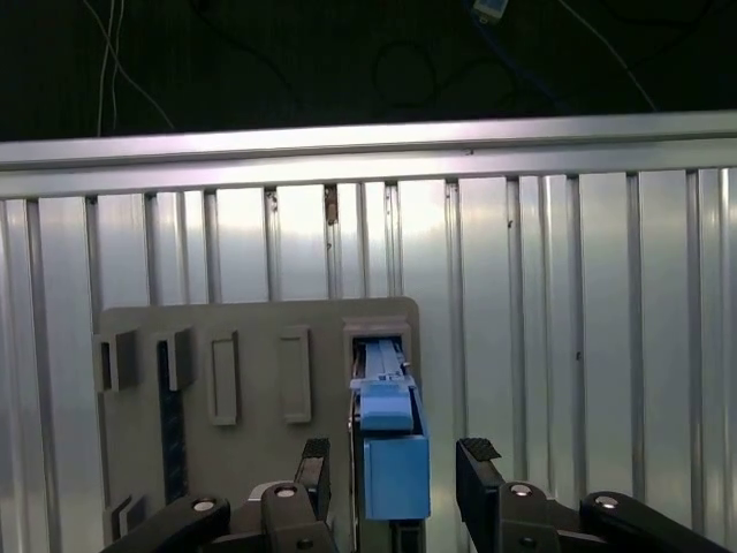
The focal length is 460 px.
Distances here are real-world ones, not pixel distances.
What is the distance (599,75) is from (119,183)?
3.629 ft

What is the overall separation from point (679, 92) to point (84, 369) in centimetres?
124.8

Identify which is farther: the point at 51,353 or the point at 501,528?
the point at 51,353

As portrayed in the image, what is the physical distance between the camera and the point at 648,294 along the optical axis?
299mm

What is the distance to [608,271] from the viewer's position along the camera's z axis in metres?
0.299

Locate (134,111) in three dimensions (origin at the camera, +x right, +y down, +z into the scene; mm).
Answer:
(-546, -402, 1068)

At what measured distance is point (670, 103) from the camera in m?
1.024

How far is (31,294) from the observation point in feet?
0.988

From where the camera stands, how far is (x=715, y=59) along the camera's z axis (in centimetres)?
101.7

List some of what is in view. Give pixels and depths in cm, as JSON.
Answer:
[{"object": "disk", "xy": [388, 460], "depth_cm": 14.3}]

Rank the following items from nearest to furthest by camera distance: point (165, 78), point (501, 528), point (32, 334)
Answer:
point (501, 528) → point (32, 334) → point (165, 78)

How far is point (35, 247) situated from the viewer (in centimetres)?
30.2

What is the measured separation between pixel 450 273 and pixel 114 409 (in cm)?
23.8

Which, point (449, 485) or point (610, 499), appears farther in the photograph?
point (449, 485)

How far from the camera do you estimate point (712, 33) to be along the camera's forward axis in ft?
3.344

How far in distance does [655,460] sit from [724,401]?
0.060 m

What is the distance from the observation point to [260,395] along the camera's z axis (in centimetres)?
29.3

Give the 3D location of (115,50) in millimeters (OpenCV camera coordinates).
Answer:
(-597, -553, 1080)
